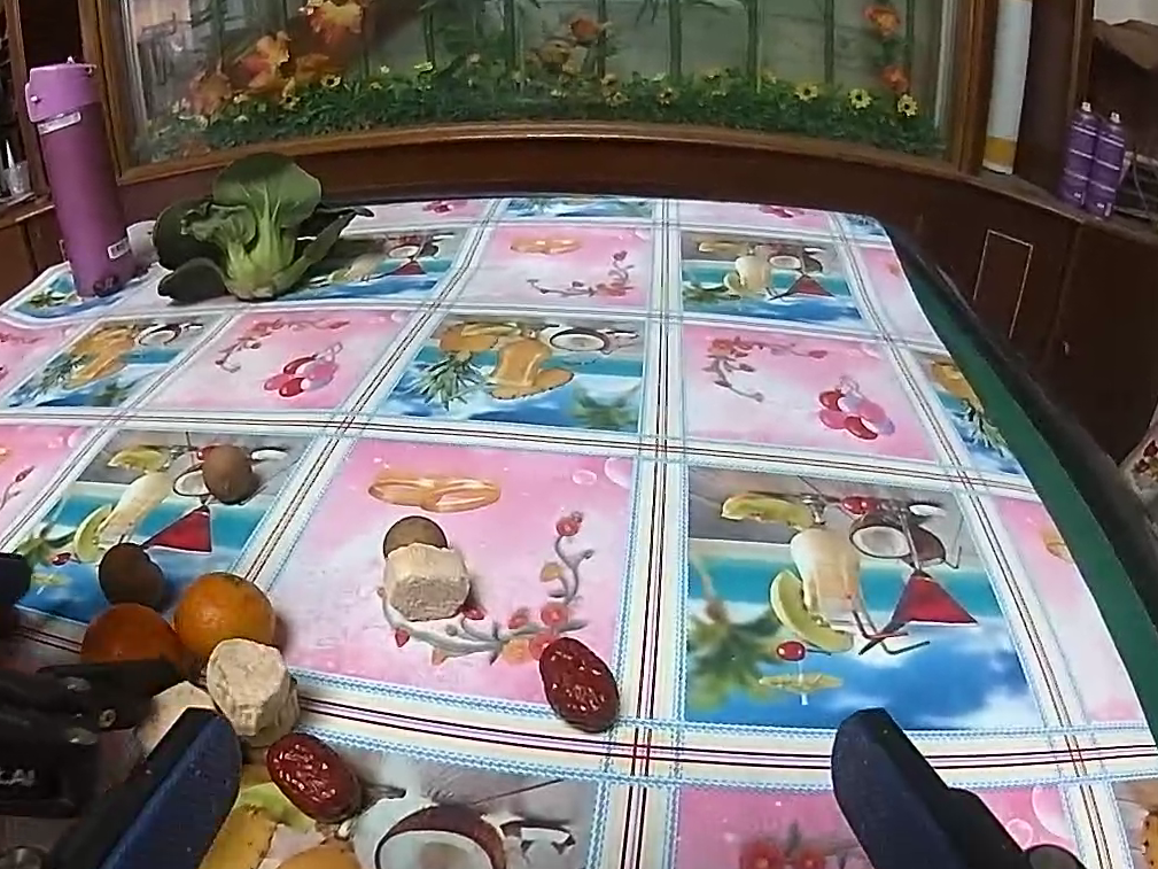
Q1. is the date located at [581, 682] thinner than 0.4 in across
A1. no

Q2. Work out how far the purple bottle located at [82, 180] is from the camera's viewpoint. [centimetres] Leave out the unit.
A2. 46.8

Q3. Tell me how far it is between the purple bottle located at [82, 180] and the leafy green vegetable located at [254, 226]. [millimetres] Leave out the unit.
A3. 219

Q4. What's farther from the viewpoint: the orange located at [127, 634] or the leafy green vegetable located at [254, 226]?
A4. leafy green vegetable

